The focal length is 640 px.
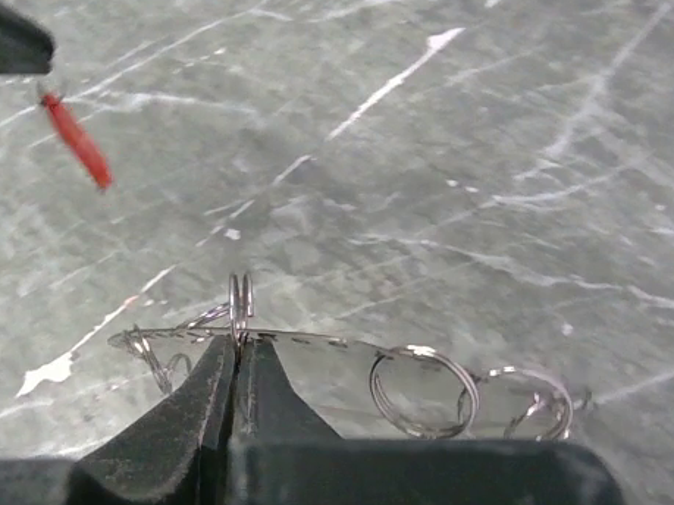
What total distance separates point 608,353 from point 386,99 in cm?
17.7

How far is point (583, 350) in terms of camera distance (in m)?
0.304

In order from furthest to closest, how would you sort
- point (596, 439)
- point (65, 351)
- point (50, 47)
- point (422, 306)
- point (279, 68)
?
1. point (279, 68)
2. point (65, 351)
3. point (422, 306)
4. point (596, 439)
5. point (50, 47)

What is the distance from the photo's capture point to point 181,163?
379 mm

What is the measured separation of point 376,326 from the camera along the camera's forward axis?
323 millimetres

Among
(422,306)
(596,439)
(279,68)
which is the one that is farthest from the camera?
(279,68)

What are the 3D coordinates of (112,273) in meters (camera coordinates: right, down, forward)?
(-0.131, 0.012, 0.360)

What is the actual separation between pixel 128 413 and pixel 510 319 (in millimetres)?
201

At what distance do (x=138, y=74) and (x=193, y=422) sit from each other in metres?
0.368

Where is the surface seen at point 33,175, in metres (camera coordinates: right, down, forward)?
(-0.198, -0.050, 0.397)

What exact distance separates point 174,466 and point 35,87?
0.423m

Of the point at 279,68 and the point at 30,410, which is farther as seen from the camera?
the point at 279,68

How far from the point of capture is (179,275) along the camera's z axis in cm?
35.2

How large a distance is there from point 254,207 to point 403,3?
15.4 cm

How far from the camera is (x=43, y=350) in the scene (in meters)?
0.350

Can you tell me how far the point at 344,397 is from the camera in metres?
0.313

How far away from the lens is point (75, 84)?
418 millimetres

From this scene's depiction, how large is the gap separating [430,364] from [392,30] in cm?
20.1

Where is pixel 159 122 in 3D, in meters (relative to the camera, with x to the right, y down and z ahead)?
(-0.112, -0.082, 0.394)

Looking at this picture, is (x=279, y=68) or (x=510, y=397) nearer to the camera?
(x=510, y=397)

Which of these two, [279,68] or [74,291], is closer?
[74,291]

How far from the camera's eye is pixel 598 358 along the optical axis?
0.301m

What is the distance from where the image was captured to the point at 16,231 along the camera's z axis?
15.08 inches
